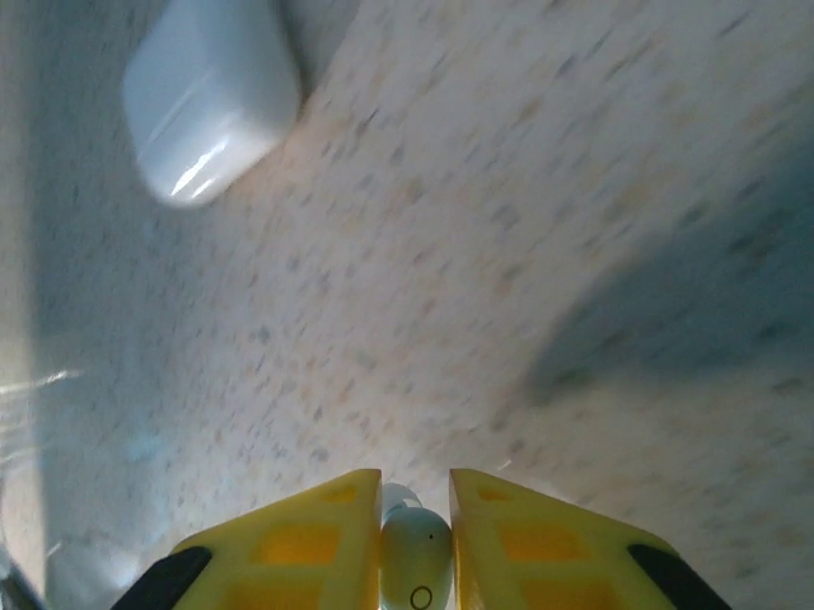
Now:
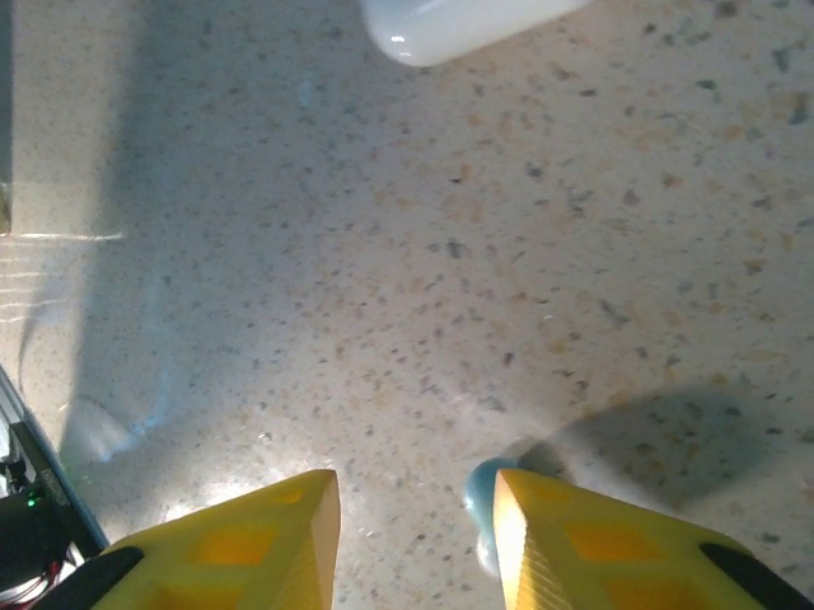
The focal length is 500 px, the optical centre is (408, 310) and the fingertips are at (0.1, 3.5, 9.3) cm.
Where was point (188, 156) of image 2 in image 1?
[85, 299]
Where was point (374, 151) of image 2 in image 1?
[199, 270]
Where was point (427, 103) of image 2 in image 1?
[221, 226]
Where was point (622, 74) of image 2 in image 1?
[321, 183]
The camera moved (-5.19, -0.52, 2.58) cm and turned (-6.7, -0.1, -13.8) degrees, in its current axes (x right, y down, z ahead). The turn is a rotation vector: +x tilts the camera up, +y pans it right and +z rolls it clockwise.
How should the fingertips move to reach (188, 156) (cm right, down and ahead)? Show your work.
In image 1: (85, 299)
Lens distortion: small
Corrected for the turn = (85, 299) rotated by (6.7, 0.1, 13.8) degrees = (99, 162)
Shift in x = 99 - 188 = -89 px
Pixels from centre = 99 - 408 = -309 px
Depth = (focal length * move right - pixels from centre * move ahead) / shift = (500 * (-5.19) - (-309) * 2.58) / (-89) = (-2595 - (-797.22)) / (-89) = -1797.78 / (-89) = 20.2 cm
Right of the camera = (x - centre x) * depth / focal length = (188 - 408) * 20.2 / 500 = -8.9 cm
Down from the camera = (y - centre y) * depth / focal length = (156 - 310) * 20.2 / 500 = -6.2 cm
Offset = (right, down, depth) - fingertips = (-8.9, -6.2, 20.2) - (0.1, 3.5, 9.3) = (-9.0, -9.7, 10.9) cm
If I closed now, would that point be between the fingertips? no
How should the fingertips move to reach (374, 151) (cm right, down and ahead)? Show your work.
In image 1: (199, 270)
Lens distortion: small
Corrected for the turn = (199, 270) rotated by (6.7, 0.1, 13.8) degrees = (218, 161)
Shift in x = 218 - 374 = -156 px
Pixels from centre = 218 - 408 = -190 px
Depth = (focal length * move right - pixels from centre * move ahead) / shift = (500 * (-5.19) - (-190) * 2.58) / (-156) = (-2595 - (-490.2)) / (-156) = -2104.8 / (-156) = 13.5 cm
Right of the camera = (x - centre x) * depth / focal length = (374 - 408) * 13.5 / 500 = -0.9 cm
Down from the camera = (y - centre y) * depth / focal length = (151 - 310) * 13.5 / 500 = -4.3 cm
Offset = (right, down, depth) - fingertips = (-0.9, -4.3, 13.5) - (0.1, 3.5, 9.3) = (-1.0, -7.8, 4.2) cm
If I closed now, would that point be between the fingertips? no
